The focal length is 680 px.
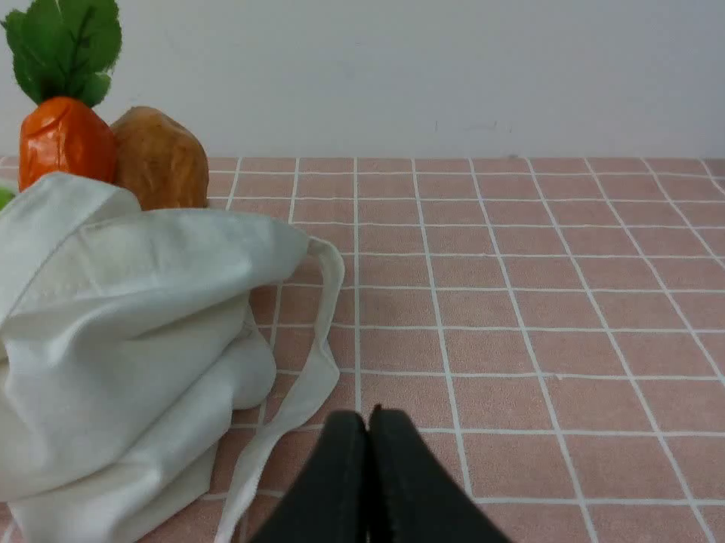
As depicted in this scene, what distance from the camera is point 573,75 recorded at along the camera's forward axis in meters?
0.541

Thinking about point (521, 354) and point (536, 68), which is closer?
point (521, 354)

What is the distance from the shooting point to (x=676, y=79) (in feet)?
1.800

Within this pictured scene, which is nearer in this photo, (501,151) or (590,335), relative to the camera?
(590,335)

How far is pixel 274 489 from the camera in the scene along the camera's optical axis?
307 mm

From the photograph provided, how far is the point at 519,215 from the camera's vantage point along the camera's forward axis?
19.78 inches

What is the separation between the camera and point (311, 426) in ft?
1.105

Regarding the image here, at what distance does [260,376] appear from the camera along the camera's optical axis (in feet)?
1.045

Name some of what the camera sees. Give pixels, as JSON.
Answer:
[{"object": "bag", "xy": [75, 340]}]

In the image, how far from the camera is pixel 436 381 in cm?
36.5

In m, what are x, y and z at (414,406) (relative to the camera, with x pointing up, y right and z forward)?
(-0.069, 0.027, 0.349)

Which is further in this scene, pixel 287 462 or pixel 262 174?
pixel 262 174

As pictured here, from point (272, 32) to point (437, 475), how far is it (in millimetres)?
468

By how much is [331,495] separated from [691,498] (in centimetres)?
27.9

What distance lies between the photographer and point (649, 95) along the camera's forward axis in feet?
1.821

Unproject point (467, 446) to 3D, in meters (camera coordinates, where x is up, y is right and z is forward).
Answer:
(-0.084, 0.051, 0.330)

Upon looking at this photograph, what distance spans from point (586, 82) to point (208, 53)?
29.3 centimetres

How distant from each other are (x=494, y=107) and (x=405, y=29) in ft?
0.323
